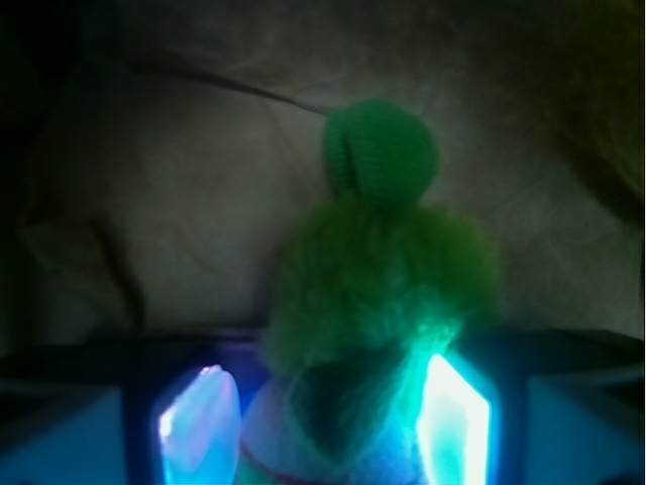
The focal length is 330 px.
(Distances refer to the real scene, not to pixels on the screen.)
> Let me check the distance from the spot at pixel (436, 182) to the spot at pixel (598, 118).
Straight-line distance, the spot at pixel (436, 182) to the spot at pixel (598, 118): 3.7 cm.
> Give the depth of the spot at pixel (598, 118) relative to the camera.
The spot at pixel (598, 118) lies at roughly 6.6 cm from the camera.
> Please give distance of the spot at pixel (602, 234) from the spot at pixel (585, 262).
Going straight from the spot at pixel (602, 234) to the spot at pixel (585, 262) covers 0.9 cm.
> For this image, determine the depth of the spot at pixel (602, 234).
Measured from the camera, the spot at pixel (602, 234) is 7.9 cm away.
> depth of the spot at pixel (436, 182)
The camera sees the spot at pixel (436, 182) at a depth of 7.5 cm.
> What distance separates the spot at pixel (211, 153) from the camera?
The spot at pixel (211, 153) appears at a camera distance of 6.9 cm.
